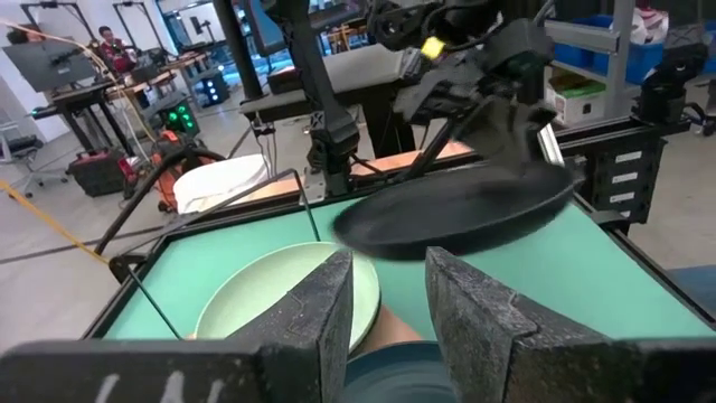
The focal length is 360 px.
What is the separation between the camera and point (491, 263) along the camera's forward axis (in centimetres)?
47.0

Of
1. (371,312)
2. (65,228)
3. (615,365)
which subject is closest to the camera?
(615,365)

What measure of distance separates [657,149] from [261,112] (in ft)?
2.98

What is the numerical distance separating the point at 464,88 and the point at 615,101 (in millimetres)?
2224

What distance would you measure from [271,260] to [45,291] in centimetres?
274.1

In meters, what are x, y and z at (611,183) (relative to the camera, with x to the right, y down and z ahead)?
(0.477, -0.042, 0.684)

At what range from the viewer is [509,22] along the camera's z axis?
1.177ft

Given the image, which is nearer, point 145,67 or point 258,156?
point 258,156

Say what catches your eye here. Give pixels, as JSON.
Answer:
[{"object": "plate", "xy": [459, 218]}]

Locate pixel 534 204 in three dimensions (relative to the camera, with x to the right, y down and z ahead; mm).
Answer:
(132, 0, 276)

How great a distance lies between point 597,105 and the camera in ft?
8.03

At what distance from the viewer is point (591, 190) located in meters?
0.69

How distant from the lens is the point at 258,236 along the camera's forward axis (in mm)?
663

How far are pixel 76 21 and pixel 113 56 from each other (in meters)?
1.05

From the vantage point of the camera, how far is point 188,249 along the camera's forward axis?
684 millimetres

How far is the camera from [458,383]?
0.08 meters

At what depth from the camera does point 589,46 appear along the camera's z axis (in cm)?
208.1

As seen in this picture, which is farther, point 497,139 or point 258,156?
point 258,156
